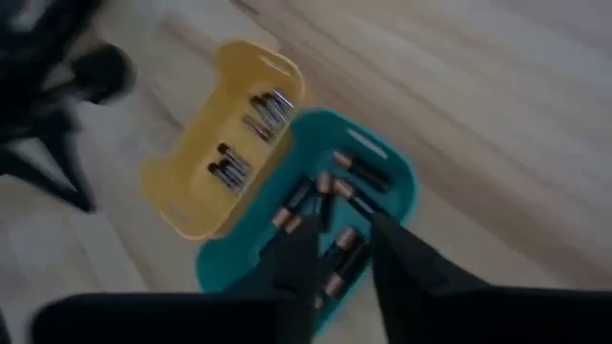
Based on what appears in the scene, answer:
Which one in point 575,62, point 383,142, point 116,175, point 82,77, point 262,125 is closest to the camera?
point 383,142

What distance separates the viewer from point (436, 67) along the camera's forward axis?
0.823ft

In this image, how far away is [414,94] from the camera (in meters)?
0.253

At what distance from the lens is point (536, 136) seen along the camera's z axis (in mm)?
215

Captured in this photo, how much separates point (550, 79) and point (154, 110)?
37.5cm

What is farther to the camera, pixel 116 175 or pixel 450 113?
pixel 116 175

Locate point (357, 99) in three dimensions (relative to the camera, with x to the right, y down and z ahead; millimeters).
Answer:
(42, -64, 269)

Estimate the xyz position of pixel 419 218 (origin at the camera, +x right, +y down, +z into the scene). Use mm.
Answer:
(82, 33, 231)

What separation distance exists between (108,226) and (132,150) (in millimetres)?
89

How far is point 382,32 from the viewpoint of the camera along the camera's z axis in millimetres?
275

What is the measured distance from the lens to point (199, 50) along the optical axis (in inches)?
13.85

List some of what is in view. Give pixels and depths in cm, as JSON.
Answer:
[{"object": "batteries", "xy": [345, 240], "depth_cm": 23.6}]

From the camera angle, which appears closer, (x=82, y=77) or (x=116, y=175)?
(x=82, y=77)

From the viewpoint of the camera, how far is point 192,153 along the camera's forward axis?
30.9 cm

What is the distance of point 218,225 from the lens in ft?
0.730

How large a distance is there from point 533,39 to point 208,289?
298 millimetres

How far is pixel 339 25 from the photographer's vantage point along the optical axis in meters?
0.292

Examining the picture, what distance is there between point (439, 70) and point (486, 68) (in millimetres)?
33
